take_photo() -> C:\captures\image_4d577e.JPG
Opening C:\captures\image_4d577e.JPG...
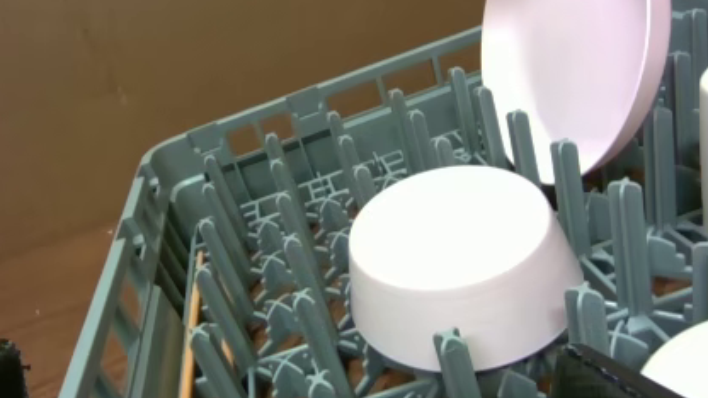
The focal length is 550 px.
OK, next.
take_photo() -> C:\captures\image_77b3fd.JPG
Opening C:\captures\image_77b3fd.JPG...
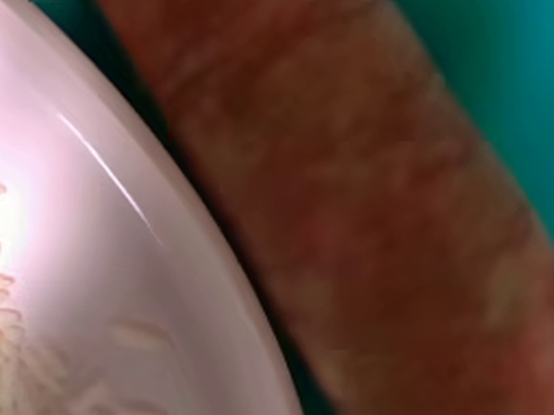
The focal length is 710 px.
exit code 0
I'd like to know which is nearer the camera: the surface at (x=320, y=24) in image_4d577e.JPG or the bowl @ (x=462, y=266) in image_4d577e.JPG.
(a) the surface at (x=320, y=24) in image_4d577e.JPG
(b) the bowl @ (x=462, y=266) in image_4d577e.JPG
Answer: b
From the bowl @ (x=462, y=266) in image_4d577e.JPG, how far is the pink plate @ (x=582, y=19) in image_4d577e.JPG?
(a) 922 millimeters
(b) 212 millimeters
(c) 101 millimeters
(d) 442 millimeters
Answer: b
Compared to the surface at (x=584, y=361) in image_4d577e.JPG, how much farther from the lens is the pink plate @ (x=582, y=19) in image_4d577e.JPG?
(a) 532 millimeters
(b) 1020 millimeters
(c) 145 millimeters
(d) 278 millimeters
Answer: d
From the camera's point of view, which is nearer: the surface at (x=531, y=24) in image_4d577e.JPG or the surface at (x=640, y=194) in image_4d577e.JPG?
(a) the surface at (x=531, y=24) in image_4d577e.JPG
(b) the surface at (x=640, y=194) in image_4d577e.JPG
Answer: b
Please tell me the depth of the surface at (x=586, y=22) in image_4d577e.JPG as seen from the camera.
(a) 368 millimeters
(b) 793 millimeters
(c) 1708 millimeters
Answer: a
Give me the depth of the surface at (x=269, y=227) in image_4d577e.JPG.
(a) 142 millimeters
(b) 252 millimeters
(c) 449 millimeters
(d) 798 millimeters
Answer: c
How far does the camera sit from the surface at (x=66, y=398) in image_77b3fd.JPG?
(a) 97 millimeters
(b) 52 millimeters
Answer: a
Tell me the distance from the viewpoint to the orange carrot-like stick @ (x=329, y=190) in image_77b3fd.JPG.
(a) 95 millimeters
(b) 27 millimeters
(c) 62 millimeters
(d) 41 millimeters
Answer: c
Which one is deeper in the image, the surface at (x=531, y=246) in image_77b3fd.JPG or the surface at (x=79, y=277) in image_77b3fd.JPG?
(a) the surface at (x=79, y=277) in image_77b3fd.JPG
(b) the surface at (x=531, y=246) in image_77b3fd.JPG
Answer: a
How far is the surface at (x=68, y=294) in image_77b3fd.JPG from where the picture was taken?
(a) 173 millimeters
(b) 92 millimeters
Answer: b
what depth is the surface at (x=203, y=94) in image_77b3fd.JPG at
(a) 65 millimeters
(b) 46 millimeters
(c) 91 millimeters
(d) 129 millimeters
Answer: a
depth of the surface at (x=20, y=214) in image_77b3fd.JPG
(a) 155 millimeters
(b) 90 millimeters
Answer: b
